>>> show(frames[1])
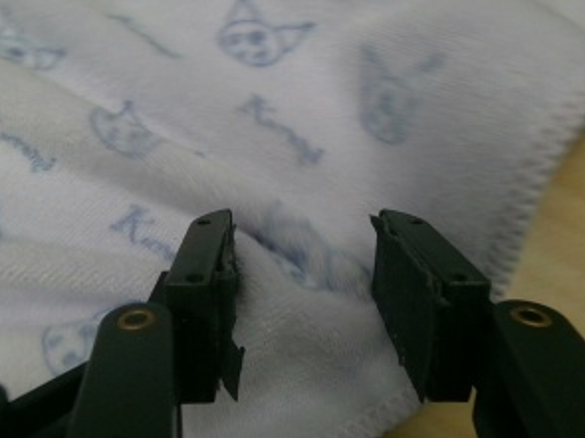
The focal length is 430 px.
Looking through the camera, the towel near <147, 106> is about 135 mm away.
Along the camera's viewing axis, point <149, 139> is 126 mm out.
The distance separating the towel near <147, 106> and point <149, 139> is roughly 16 mm.
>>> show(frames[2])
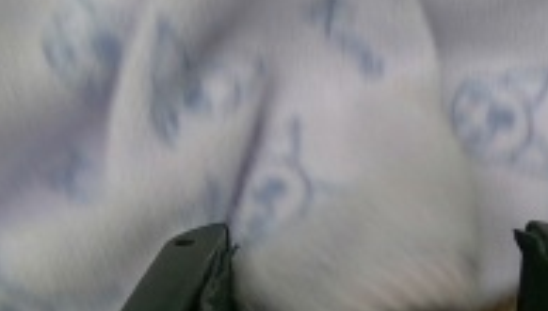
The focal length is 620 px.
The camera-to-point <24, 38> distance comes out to 149 mm.
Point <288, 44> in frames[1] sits 141 mm from the camera.
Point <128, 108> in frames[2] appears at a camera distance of 137 mm.
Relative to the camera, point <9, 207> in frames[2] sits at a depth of 139 mm.
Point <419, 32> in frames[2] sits 142 mm from the camera.
